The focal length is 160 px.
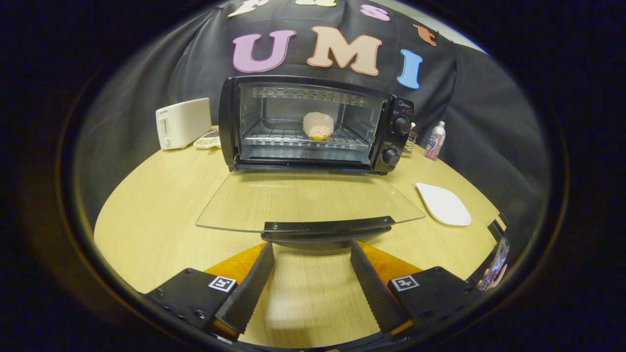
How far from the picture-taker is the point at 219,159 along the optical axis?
0.338m

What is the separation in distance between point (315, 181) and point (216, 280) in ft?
0.844

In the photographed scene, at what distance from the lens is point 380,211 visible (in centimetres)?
23.9

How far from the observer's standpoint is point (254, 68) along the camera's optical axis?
49.4 centimetres

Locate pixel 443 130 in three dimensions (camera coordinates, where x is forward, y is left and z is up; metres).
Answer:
(0.466, -0.520, 0.243)

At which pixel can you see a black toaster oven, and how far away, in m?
(390, 138), 0.273 m

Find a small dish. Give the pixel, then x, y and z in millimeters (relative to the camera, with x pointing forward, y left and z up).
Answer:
[207,141], at (387, 325, 143)

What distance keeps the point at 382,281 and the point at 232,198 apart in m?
0.230

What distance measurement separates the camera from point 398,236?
19.2 centimetres

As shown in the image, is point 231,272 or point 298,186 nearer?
point 231,272

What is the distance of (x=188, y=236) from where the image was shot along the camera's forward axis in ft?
0.466

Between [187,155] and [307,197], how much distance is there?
384mm

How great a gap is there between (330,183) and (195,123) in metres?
0.498

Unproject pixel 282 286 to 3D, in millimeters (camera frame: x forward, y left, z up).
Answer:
(119, 32, -113)

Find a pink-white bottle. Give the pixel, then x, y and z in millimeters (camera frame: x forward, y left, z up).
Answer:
[435, 141], at (502, -487, 195)

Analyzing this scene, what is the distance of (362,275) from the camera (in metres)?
0.103

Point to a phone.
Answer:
[495, 269]

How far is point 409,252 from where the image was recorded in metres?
0.166

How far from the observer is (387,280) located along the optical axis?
0.243 ft

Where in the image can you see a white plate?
[443, 204]

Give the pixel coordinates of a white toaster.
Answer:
(183, 122)
